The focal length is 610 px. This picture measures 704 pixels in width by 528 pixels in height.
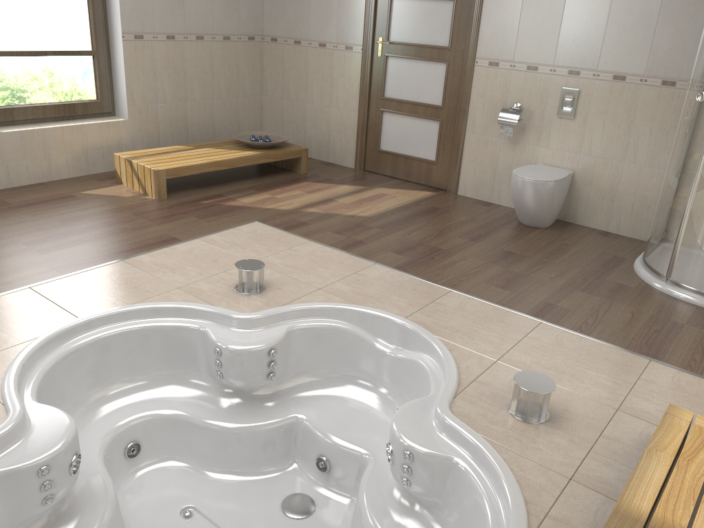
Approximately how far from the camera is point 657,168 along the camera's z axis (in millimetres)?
4019

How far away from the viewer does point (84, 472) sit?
2.38 meters

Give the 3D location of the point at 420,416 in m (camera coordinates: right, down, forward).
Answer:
(0.25, 0.57, 2.27)

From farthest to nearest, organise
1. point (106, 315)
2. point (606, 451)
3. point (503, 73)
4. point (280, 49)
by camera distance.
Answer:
point (280, 49) → point (503, 73) → point (106, 315) → point (606, 451)

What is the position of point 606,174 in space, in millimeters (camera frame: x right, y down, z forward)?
(1763, -618, 4231)

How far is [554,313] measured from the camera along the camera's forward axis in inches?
120

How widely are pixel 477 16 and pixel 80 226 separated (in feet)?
10.3

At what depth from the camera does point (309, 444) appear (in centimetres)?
276

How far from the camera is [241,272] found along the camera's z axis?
9.88 ft

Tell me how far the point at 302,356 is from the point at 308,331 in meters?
0.13

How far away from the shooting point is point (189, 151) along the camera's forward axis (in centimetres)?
486

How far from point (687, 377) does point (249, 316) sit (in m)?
1.90

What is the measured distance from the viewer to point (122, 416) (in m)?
2.71

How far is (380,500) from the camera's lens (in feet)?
7.67

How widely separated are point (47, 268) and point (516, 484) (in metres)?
2.54

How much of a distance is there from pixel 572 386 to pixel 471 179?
271 centimetres

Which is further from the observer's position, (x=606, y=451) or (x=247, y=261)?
(x=247, y=261)

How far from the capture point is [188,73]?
17.4 ft

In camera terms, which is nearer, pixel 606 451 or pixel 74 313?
pixel 606 451

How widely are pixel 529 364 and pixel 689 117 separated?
5.62 ft

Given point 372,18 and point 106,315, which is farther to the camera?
point 372,18

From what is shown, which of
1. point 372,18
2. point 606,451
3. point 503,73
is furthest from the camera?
point 372,18

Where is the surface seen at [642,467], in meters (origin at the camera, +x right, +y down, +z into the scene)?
(0.86, 0.60, 1.81)
